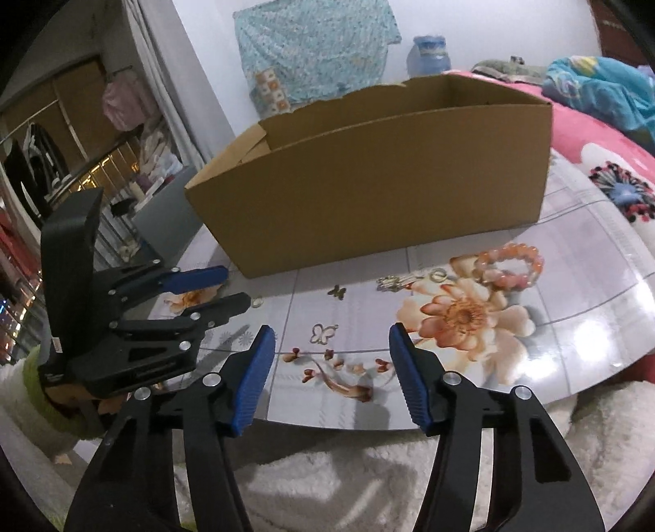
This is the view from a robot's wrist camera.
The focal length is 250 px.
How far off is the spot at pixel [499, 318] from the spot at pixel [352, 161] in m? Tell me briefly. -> 0.143m
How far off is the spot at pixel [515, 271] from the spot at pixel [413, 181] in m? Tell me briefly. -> 0.104m
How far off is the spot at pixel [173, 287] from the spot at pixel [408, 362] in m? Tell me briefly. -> 0.187m
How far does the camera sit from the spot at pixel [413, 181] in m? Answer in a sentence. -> Its depth is about 0.162m.
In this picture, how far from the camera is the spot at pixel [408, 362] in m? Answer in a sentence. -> The spot at pixel [408, 362] sits about 0.088m away.
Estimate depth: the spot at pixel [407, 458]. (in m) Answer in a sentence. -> Its depth is about 0.120m.
